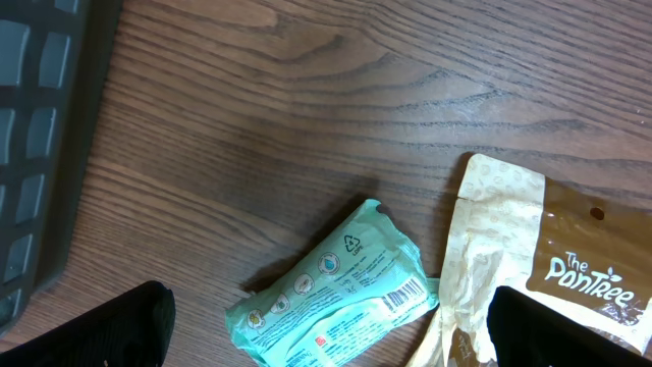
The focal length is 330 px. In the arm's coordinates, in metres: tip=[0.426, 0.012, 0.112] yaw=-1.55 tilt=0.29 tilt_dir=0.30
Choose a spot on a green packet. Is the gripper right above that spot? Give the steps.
Green packet: at (357, 291)
Spot straight below the gripper: (341, 204)
Error right in the image ≈ 0.011 m
Error up in the image ≈ -0.046 m
Image right, in the arm's axes = (cos(yaw), sin(yaw)) = (cos(-1.55), sin(-1.55)) = (0.021, -1.000)
Image up, in the arm's axes = (-sin(yaw), cos(yaw)) = (1.000, 0.021)
Move = error right × image right + error up × image up = 0.011 × (0.021, -1.000) + (-0.046) × (1.000, 0.021) = (-0.046, -0.012) m
Goal = tip + move = (0.426, 0.012) + (-0.046, -0.012) = (0.380, 0.000) m
Length of the move = √((-0.046)² + (-0.012)²) = 0.048 m
Lined up (within 0.02 m)? 0.048 ≥ 0.02, so no
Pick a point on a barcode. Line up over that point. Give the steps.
Barcode: at (411, 291)
Spot straight below the gripper: (341, 204)
Error right in the image ≈ 0.043 m
Error up in the image ≈ -0.047 m
Image right, in the arm's axes = (cos(yaw), sin(yaw)) = (cos(-1.55), sin(-1.55)) = (0.021, -1.000)
Image up, in the arm's axes = (-sin(yaw), cos(yaw)) = (1.000, 0.021)
Move = error right × image right + error up × image up = 0.043 × (0.021, -1.000) + (-0.047) × (1.000, 0.021) = (-0.046, -0.044) m
Goal = tip + move = (0.426, 0.012) + (-0.046, -0.044) = (0.380, -0.032) m
Length of the move = √((-0.046)² + (-0.044)²) = 0.064 m
Already lined up (within 0.02 m)? 0.064 ≥ 0.02, so no
